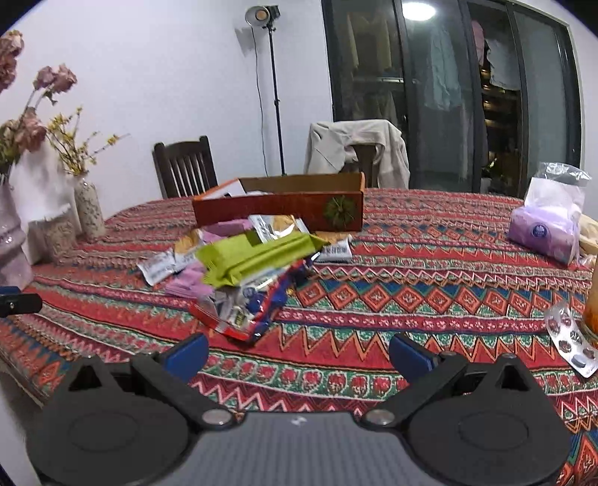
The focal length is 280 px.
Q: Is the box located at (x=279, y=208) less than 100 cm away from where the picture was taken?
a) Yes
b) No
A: a)
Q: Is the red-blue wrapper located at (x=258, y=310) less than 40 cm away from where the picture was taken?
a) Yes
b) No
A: a)
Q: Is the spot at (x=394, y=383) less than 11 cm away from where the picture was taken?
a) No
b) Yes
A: a)
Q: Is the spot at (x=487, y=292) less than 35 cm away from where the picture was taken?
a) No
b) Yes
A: b)
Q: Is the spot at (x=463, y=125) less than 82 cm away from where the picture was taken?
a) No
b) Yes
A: a)
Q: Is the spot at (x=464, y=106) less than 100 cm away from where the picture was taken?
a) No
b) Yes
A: a)
